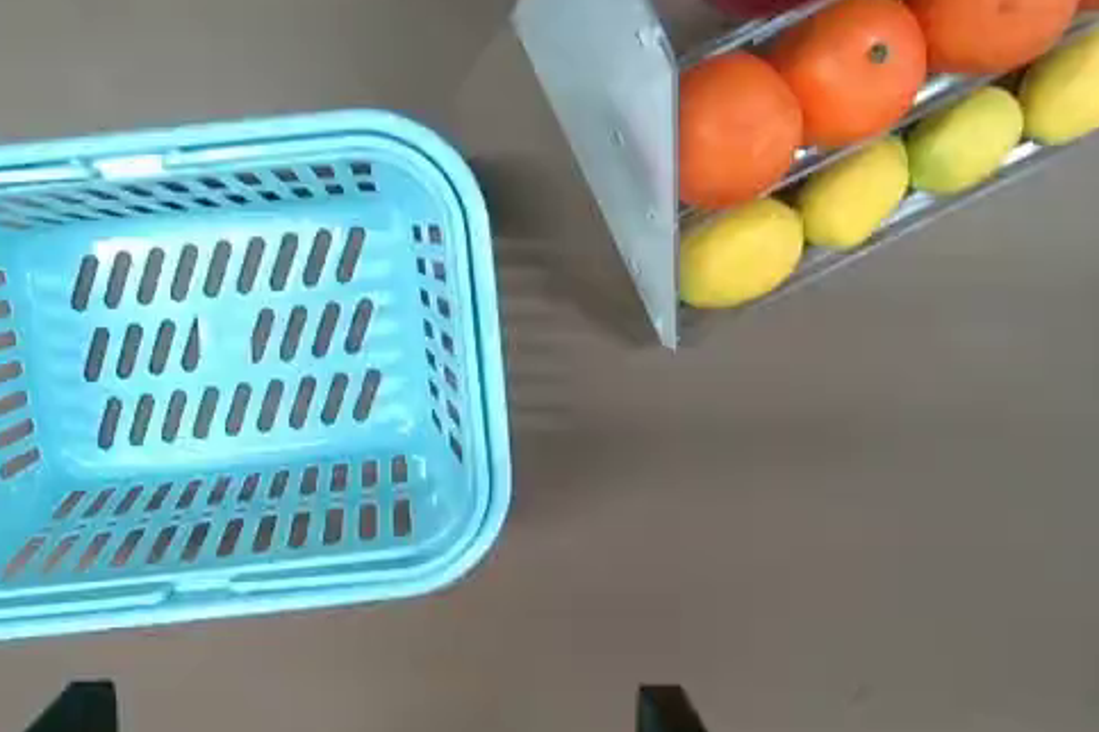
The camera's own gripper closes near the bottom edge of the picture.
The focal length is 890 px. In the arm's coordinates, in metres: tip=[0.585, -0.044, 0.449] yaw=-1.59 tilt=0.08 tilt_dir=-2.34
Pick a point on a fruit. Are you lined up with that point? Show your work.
Fruit: pixel (852, 60)
Spot straight below the gripper: (389, 368)
Error right in the image ≈ 0.224 m
Error up in the image ≈ 0.168 m
Image right, in the arm's axes = (cos(yaw), sin(yaw)) = (cos(-1.59), sin(-1.59)) = (-0.019, -1.000)
Image up, in the arm's axes = (-sin(yaw), cos(yaw)) = (1.000, -0.019)
Move = error right × image right + error up × image up = 0.224 × (-0.019, -1.000) + 0.168 × (1.000, -0.019) = (0.164, -0.227) m
New position = tip + move = (0.585, -0.044) + (0.164, -0.227) = (0.749, -0.271) m
Distance to move = √(0.164² + (-0.227)²) = 0.280 m
Lined up (within 0.02 m)? 0.280 ≥ 0.02, so no
